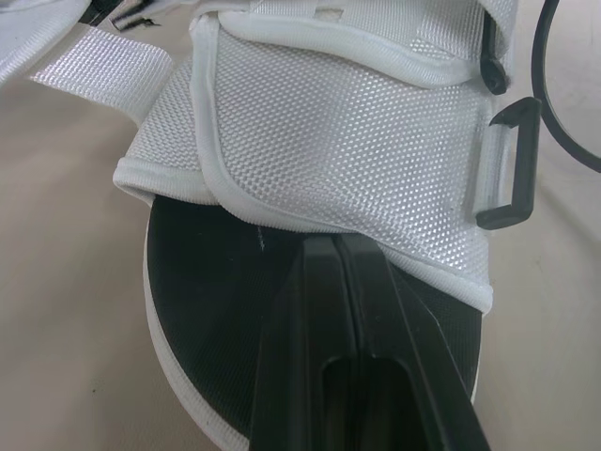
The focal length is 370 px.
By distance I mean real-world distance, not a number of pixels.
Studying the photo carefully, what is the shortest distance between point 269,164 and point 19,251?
0.092 metres

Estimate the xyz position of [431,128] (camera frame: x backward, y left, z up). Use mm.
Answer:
(-108, -38, 28)

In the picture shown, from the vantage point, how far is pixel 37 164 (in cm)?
14.6

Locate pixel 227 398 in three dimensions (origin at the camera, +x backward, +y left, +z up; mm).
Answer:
(-81, 16, -38)

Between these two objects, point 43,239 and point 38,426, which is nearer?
point 38,426

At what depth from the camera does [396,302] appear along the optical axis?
0.063 metres

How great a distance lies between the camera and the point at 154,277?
0.315 ft

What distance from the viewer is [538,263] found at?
0.432 feet

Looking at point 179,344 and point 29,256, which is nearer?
point 179,344

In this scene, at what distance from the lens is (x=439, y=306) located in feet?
0.306

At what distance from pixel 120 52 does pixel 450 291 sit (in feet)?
0.414

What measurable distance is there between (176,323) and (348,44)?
89 millimetres

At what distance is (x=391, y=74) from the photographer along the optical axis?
0.108m

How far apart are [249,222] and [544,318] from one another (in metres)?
0.099

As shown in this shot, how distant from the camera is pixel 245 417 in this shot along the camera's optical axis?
0.259ft

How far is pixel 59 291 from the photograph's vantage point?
11.2 centimetres

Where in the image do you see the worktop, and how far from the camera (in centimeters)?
(66, 309), 10.8 centimeters
